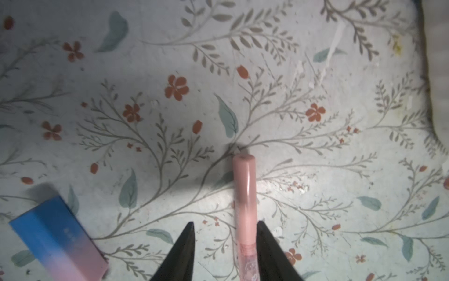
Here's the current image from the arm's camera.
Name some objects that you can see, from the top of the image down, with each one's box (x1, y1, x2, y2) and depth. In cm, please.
pink marker: [233, 154, 260, 281]; 11.2 cm
blue and pink box: [10, 196, 108, 281]; 10.4 cm

